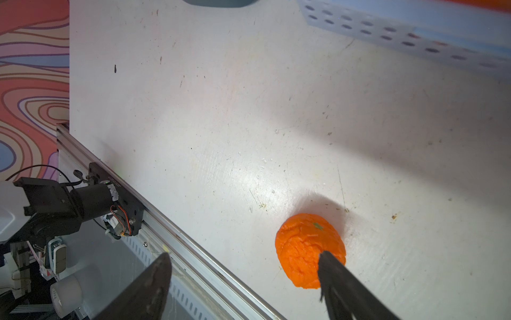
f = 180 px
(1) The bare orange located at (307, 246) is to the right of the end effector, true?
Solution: yes
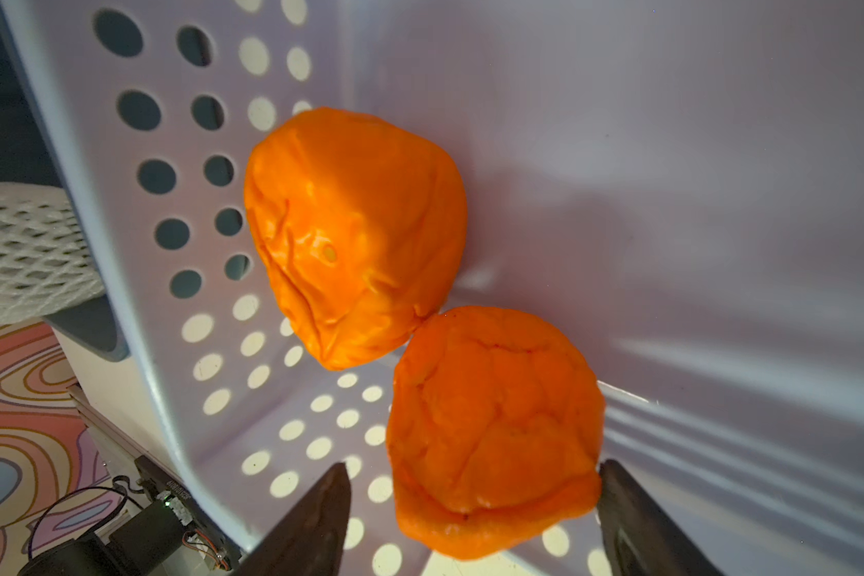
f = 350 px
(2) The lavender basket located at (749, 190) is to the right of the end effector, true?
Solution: yes
